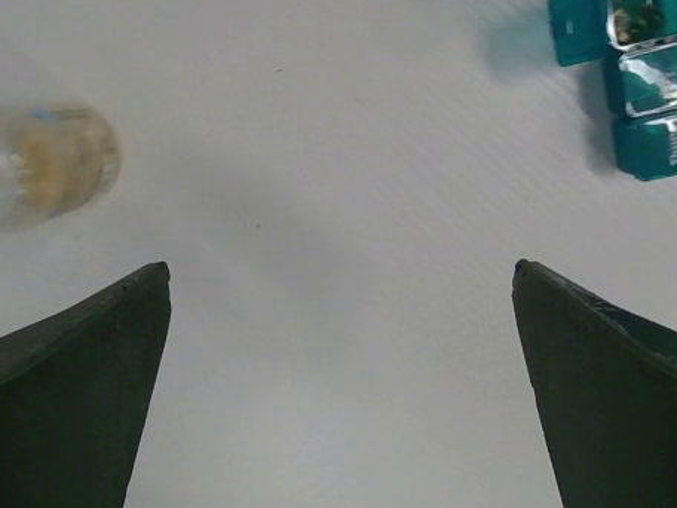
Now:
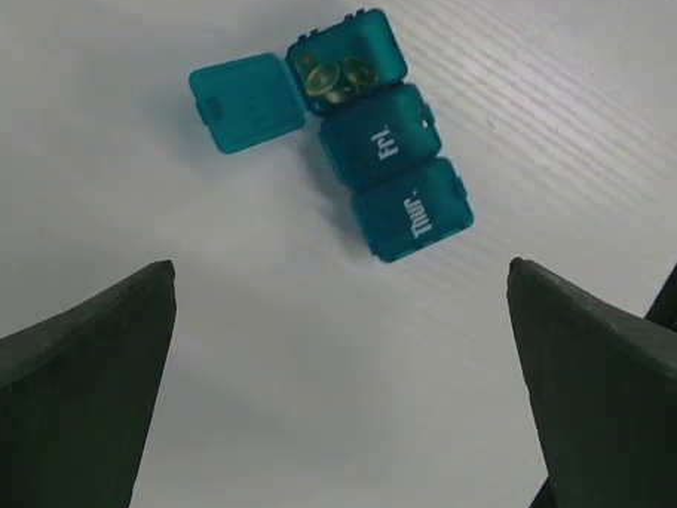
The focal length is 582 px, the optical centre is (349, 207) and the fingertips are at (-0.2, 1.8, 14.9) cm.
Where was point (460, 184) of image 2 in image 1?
out of view
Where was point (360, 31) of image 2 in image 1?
out of view
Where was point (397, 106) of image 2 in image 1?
out of view
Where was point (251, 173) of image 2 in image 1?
[534, 86]
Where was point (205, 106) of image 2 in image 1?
[557, 24]
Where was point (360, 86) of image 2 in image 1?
[647, 30]
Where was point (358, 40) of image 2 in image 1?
out of view
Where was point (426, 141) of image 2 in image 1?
out of view
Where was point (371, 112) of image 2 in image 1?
[660, 55]
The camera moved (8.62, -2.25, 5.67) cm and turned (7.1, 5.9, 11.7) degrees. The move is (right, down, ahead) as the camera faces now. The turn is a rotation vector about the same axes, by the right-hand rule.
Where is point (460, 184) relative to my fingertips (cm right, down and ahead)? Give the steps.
In image 1: out of view, so can't triangulate
Depth ≈ 21.2 cm
Right of the camera = (x - centre x) · depth / focal length = (460 - 349) · 21.2 / 582 = 4.0 cm
Down from the camera = (y - centre y) · depth / focal length = (184 - 207) · 21.2 / 582 = -0.8 cm
From the fingertips = (right, down, depth) - fingertips = (4.0, -0.8, 21.2) - (-0.2, 1.8, 14.9) = (4.2, -2.6, 6.3) cm
If I closed now, would that point be between the fingertips? no
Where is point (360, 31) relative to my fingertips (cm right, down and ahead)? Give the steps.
In image 1: out of view, so can't triangulate
Depth ≈ 20.5 cm
Right of the camera = (x - centre x) · depth / focal length = (360 - 349) · 20.5 / 582 = 0.4 cm
Down from the camera = (y - centre y) · depth / focal length = (31 - 207) · 20.5 / 582 = -6.2 cm
From the fingertips = (right, down, depth) - fingertips = (0.4, -6.2, 20.5) - (-0.2, 1.8, 14.9) = (0.6, -8.0, 5.6) cm
If I closed now, would that point be between the fingertips? no
